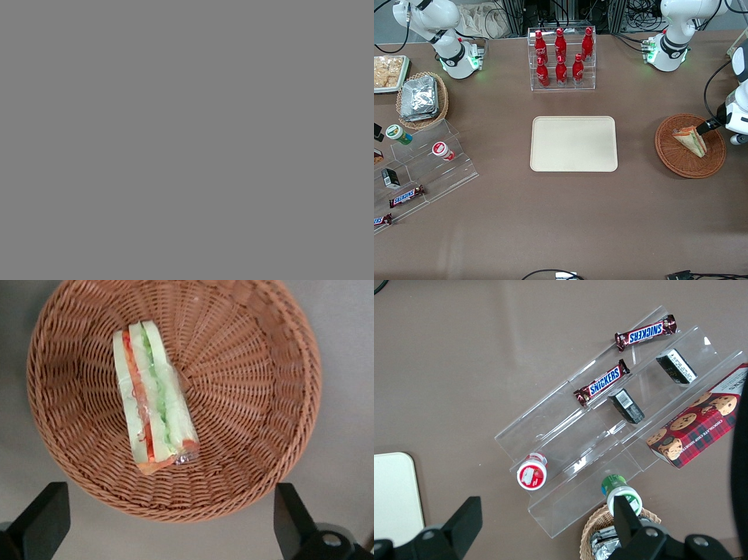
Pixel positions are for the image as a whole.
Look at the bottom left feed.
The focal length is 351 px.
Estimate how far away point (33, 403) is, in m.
0.36
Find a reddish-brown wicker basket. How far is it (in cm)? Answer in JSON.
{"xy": [253, 335], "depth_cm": 37.0}
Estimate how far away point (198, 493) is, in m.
0.39
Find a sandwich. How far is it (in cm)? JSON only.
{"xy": [153, 399], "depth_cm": 31.0}
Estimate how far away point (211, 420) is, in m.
0.39
